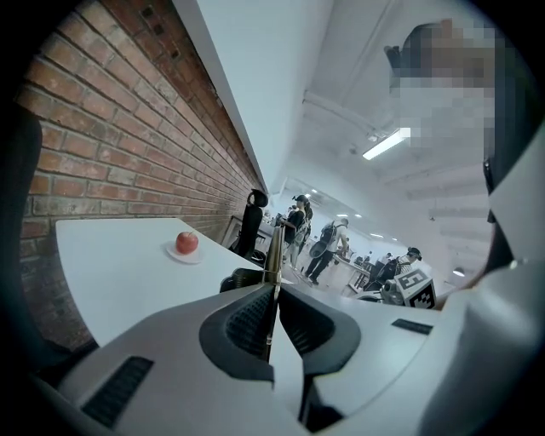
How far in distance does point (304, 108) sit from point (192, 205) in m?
2.533

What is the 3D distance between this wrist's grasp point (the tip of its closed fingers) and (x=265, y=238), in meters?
1.717

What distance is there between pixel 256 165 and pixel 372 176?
351.5 centimetres

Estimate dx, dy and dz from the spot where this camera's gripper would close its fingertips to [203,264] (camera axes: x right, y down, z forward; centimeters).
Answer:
(-26.9, 11.1, 30.9)

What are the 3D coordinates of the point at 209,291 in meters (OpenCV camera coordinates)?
(-0.187, 0.207, 0.315)

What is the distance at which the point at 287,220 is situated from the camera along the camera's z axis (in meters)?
2.189

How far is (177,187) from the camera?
61.2 centimetres

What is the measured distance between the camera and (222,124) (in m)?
0.688

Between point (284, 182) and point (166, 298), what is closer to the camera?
point (166, 298)

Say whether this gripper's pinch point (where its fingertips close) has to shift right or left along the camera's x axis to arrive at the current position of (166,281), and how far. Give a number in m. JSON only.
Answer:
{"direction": "left", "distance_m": 0.290}

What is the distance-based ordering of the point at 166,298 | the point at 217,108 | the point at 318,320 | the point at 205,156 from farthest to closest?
the point at 205,156 → the point at 217,108 → the point at 166,298 → the point at 318,320

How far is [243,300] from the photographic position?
0.078 meters

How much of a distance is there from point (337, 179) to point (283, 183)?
147.8 cm

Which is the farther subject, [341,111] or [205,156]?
[341,111]

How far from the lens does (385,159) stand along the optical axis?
231.6cm

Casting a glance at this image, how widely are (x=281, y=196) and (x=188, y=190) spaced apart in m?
3.194

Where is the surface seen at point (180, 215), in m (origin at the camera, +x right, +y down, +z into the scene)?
(-0.620, -0.022, 0.733)

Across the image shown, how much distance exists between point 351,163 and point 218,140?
3544 mm

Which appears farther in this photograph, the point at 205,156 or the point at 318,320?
the point at 205,156

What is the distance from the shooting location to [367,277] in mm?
2996

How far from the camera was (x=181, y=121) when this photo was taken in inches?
16.58

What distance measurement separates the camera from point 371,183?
122.91 inches

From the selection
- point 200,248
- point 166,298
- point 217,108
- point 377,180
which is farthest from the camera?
point 377,180

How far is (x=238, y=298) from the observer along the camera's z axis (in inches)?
3.15

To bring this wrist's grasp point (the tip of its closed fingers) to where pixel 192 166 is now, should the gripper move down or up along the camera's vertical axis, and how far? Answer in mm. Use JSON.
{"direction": "up", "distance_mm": 366}

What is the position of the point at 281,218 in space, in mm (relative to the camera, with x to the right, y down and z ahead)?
(117, -15, 2218)

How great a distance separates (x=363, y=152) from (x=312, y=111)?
53.94 inches
